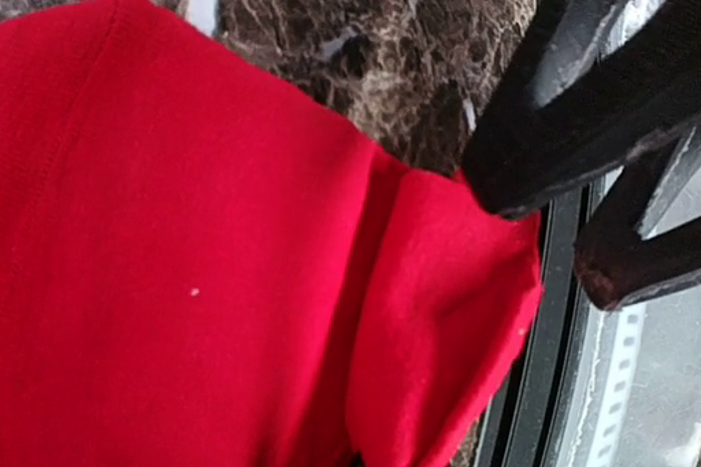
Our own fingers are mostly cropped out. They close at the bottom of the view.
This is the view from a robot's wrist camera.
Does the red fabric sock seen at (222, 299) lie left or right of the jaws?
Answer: Left
